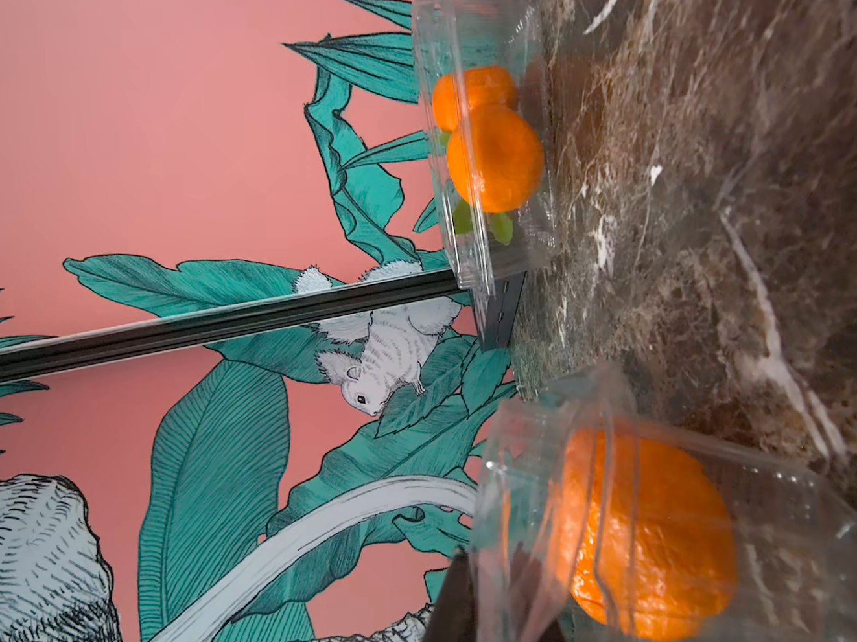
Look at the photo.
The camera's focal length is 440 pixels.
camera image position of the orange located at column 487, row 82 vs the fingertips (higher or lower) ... higher
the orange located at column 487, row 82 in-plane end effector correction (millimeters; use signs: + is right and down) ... (-3, -93)
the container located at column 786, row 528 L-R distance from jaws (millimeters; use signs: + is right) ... 87
